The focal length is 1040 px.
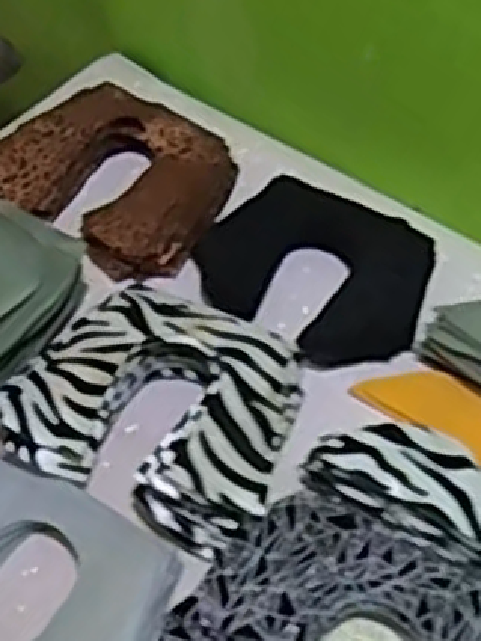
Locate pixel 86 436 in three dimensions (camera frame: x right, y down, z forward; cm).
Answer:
(-9.0, 6.8, 60.3)

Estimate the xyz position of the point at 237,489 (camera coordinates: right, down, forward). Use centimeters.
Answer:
(-0.2, 9.4, 57.5)

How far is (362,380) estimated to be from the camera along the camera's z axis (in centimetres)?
67.1

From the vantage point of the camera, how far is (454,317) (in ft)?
2.183

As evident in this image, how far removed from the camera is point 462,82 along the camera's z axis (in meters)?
0.672

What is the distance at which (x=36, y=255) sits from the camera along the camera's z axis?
0.676 m

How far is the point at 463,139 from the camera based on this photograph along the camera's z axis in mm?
695

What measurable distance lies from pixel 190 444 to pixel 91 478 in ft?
0.287

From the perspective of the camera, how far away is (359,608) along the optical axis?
0.555 metres

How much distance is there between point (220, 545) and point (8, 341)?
0.183 m

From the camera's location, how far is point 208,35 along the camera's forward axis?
2.705ft

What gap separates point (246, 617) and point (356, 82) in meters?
0.382

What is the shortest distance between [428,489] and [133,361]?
0.194 metres

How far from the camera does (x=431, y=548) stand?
570 mm

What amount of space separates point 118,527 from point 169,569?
3.7 cm

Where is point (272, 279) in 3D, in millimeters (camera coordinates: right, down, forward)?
(22, -28, 728)

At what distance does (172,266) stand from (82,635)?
0.932 feet

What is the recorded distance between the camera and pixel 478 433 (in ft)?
2.106
